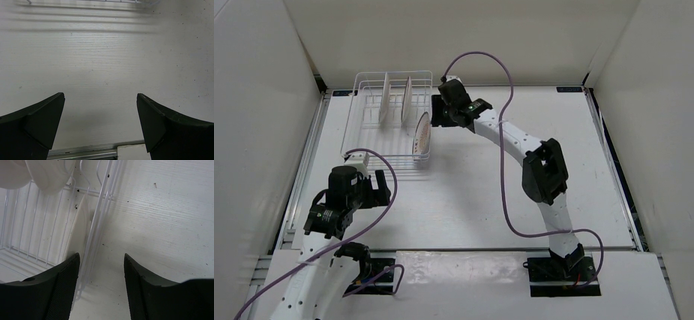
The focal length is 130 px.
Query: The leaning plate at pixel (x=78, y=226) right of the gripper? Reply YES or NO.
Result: NO
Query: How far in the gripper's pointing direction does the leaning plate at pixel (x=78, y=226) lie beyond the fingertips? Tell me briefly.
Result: The leaning plate at pixel (x=78, y=226) is 2.7 cm ahead.
